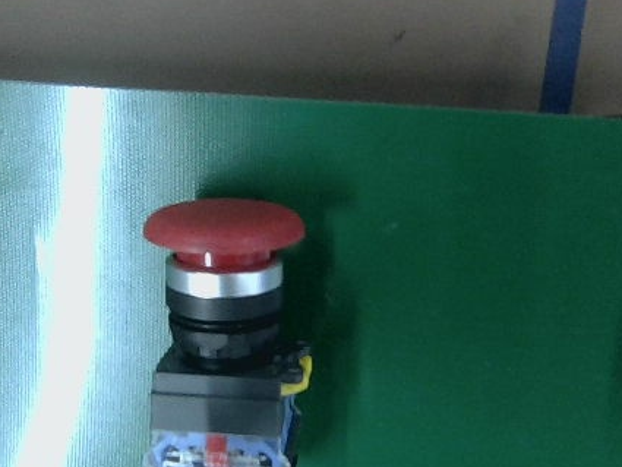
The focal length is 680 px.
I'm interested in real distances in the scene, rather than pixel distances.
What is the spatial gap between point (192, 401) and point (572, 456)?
10.5 centimetres

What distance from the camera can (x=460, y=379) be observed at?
0.609ft

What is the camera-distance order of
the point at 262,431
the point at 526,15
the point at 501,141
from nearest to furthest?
1. the point at 262,431
2. the point at 501,141
3. the point at 526,15

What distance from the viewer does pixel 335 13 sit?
9.57 inches

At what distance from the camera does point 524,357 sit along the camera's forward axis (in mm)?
183

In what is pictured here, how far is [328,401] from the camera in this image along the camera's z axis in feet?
0.624

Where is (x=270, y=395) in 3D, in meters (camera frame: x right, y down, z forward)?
(-0.009, 0.037, 0.154)

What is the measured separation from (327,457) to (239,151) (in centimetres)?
9.0

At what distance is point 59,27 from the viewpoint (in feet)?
0.830

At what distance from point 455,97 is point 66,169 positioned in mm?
134

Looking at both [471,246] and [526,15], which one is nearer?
[471,246]

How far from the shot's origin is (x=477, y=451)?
0.188 m

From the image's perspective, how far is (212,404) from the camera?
0.155m

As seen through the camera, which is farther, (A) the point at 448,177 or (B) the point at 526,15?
(B) the point at 526,15

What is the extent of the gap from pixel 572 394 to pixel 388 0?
14.3cm

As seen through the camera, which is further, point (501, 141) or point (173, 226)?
point (501, 141)

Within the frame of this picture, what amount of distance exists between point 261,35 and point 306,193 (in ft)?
0.290

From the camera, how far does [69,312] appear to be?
195 millimetres

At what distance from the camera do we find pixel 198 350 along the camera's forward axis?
0.522 ft

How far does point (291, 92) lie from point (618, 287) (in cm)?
12.8

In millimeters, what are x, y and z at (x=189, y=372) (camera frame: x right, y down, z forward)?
(-28, 32, 156)

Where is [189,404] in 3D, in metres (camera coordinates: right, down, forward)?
(-0.028, 0.040, 0.155)

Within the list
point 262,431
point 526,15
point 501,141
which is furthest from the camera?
point 526,15
